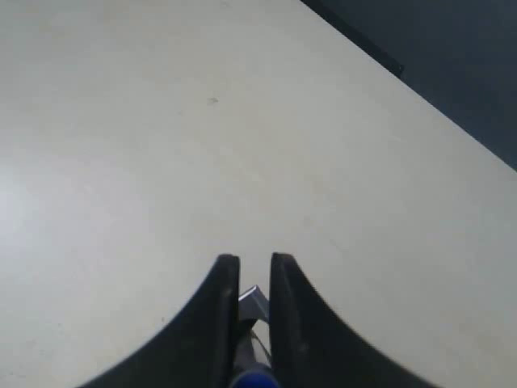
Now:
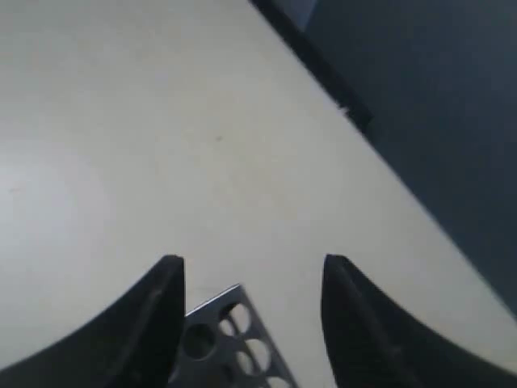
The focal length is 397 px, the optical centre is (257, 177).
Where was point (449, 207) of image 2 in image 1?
[515, 156]
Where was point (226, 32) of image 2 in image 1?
out of view
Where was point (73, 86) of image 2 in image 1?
[27, 57]
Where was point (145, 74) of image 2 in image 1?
[117, 34]
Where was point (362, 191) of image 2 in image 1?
[411, 142]
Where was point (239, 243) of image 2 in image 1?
[256, 228]
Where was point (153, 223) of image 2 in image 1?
[138, 215]
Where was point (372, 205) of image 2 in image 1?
[428, 158]
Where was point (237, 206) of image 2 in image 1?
[249, 180]
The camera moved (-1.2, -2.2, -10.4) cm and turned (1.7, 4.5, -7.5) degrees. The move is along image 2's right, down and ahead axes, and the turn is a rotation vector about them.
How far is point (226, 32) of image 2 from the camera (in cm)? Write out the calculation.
Same point in image 1: out of view, so can't triangulate
Depth by eye ≈ 59.3 cm
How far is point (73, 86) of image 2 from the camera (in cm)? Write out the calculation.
Same point in image 1: (27, 57)
Lens distortion: small
Without the rotation = (27, 57) rotated by (-1.7, -4.5, 7.5) degrees = (4, 32)
Shift in x = 4 − 73 = -69 px
Pixels from centre = 4 − 257 = -253 px
Depth = (focal length × move right − pixels from centre × move ahead) / shift = (397 × (-1.2) − (-253) × (-10.4)) / (-69) = (-476.4 − 2631.2) / (-69) = -3107.6 / (-69) = 45.0 cm
